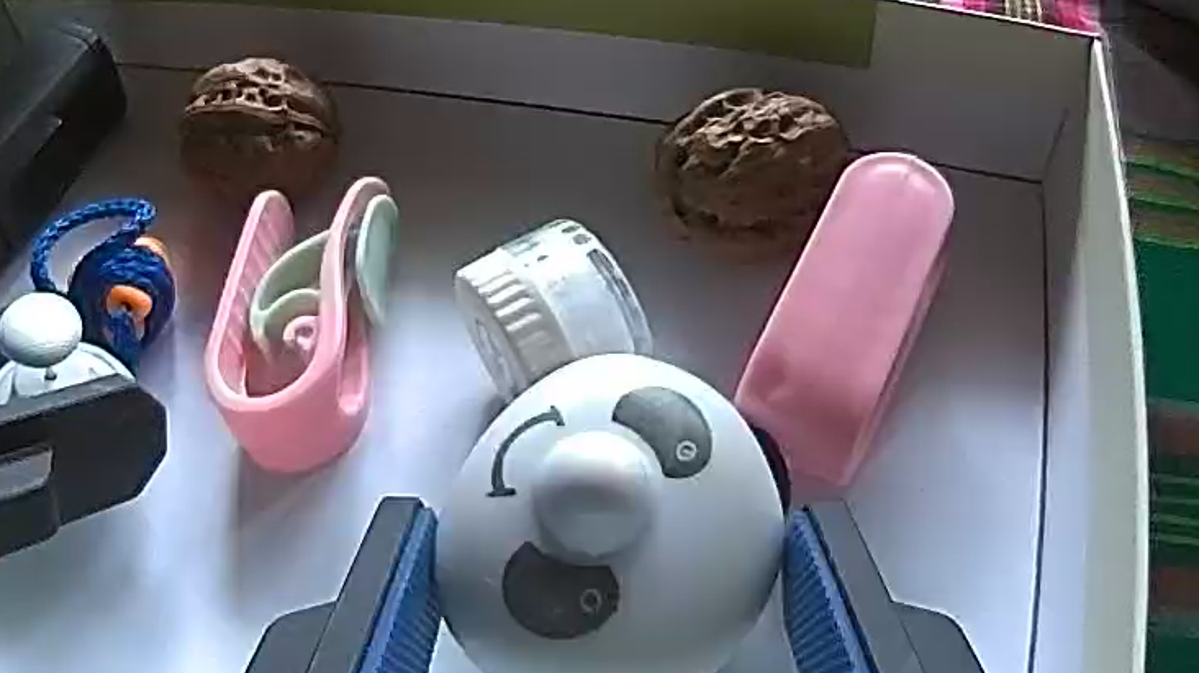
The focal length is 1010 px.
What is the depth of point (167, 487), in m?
0.15
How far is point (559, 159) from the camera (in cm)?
18.4
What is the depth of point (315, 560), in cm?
13.8
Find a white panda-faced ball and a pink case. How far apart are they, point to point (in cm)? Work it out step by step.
White panda-faced ball: at (611, 536), depth ≈ 10.8 cm
Pink case: at (857, 307), depth ≈ 13.2 cm
Offset across the image ≈ 4.1 cm
Depth offset = 13.2 - 10.8 = 2.4 cm
Straight-line distance = sqrt(offset across the image^2 + depth offset^2) = sqrt(4.1^2 + 2.4^2) = 4.8 cm
